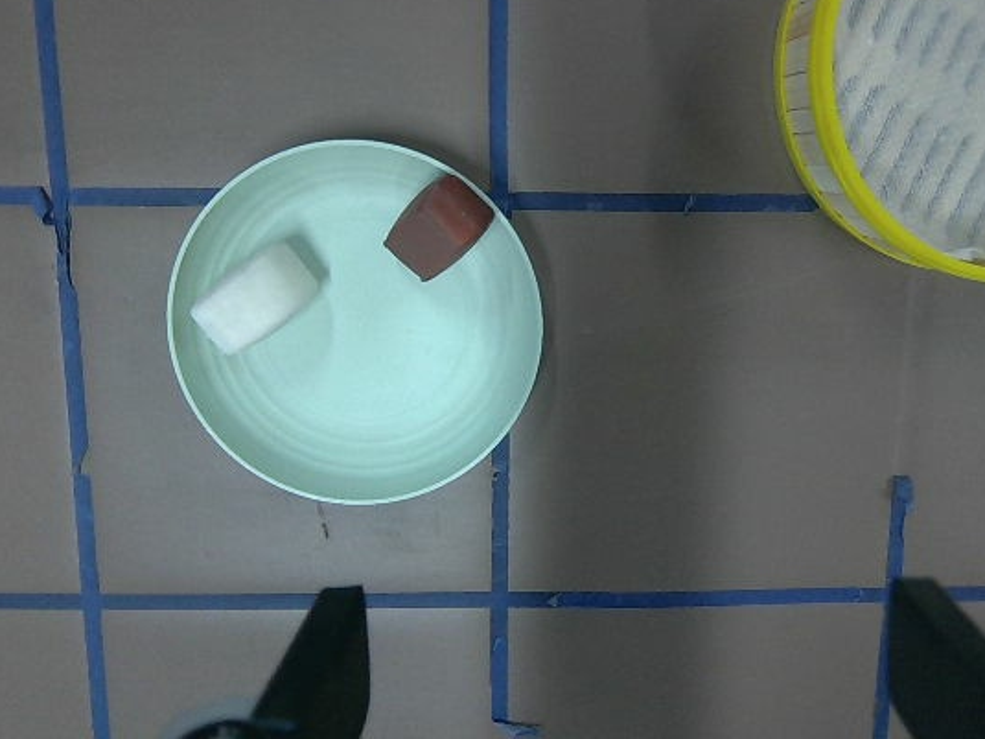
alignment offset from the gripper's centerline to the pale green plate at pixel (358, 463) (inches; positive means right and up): [-5.0, -2.8]
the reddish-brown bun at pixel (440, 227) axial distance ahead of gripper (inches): 10.5
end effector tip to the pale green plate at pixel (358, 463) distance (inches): 13.7
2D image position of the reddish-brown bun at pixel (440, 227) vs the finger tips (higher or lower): higher
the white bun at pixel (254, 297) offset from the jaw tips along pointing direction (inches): 11.0
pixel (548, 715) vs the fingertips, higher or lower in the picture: lower
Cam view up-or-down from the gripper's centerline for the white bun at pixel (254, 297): up
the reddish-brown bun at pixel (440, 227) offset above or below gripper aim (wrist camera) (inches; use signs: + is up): 2.5
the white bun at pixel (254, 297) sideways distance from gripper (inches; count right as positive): -6.6
